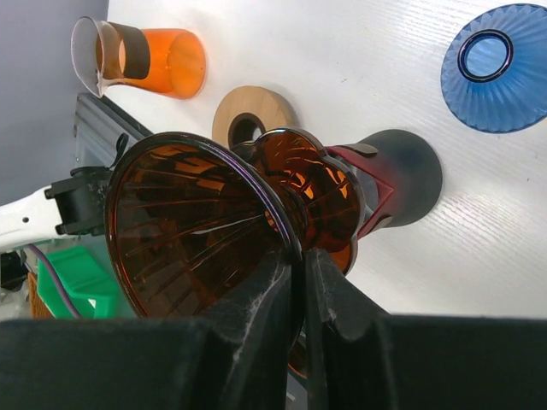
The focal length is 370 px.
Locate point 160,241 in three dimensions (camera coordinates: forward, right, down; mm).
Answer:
(191, -57, 18)

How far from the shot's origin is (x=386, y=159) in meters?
0.28

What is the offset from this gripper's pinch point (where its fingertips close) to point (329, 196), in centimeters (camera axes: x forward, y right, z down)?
(3.4, 1.7, -2.2)

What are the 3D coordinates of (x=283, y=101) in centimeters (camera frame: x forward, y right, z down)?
(40.4, 1.2, -11.4)

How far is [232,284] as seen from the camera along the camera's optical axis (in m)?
0.20

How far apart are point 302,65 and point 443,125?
16.2cm

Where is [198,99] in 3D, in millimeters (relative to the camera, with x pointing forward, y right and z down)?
(508, -100, -143)

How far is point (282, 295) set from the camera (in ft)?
0.32

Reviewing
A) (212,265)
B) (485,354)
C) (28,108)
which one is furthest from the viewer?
(28,108)

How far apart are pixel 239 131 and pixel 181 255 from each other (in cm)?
27.2

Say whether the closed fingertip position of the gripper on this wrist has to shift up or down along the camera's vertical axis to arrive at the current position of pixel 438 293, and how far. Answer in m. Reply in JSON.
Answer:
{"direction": "down", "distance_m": 0.067}

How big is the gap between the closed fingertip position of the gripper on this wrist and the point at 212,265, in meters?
0.07

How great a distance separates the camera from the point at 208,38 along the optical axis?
1.559ft

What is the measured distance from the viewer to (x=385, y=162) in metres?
0.27

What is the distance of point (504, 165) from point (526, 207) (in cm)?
3.8

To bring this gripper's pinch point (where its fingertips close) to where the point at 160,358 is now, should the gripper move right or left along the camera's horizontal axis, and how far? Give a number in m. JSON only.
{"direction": "left", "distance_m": 0.020}

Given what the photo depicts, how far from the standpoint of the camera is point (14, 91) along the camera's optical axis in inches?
25.43

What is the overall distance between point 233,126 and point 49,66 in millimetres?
429

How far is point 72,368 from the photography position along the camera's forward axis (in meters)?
0.03

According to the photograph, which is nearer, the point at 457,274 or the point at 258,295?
the point at 258,295

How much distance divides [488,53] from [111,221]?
23.2cm

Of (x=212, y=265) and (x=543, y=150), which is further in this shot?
(x=543, y=150)

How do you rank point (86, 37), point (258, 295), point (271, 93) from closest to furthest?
point (258, 295) < point (271, 93) < point (86, 37)

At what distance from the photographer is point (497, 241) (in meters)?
0.30

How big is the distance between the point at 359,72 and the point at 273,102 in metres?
0.10

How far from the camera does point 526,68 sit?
250mm

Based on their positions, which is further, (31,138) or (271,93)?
(31,138)
